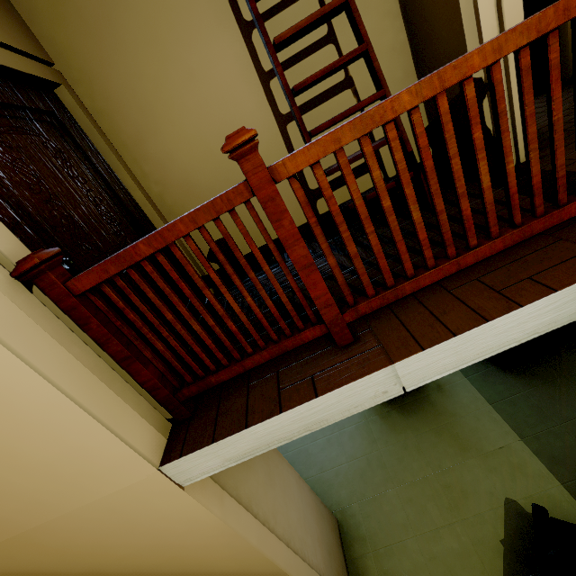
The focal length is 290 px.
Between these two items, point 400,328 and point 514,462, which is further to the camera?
point 514,462

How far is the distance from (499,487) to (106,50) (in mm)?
5533

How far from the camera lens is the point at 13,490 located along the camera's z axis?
1.39 meters

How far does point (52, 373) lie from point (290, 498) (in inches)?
93.8

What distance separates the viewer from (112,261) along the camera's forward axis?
3.98 ft

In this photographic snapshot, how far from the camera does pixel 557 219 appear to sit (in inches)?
51.5

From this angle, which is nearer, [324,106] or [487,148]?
[487,148]

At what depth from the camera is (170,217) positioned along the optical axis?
114 inches

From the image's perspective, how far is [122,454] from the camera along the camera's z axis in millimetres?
1344

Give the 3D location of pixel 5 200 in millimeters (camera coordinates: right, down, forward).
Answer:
(-1437, -447, 1467)

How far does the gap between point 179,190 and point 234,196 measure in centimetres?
193

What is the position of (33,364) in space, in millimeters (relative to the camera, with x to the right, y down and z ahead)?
(-982, 297, 1112)

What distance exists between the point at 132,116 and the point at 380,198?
2.42 metres

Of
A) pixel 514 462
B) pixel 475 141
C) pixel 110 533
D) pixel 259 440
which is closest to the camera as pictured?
pixel 475 141

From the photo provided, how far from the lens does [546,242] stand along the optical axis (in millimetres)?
1417

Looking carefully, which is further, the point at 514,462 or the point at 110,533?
the point at 514,462

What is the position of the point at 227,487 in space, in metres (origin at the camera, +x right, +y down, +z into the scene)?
(-0.40, 1.31, 1.90)

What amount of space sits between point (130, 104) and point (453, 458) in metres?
5.05

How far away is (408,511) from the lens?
3.29 metres

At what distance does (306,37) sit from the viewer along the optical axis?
237 cm

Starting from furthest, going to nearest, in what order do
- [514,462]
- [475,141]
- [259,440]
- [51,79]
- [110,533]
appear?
[514,462] → [51,79] → [110,533] → [259,440] → [475,141]

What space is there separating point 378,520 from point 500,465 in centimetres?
152

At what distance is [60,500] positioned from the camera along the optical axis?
57.0 inches
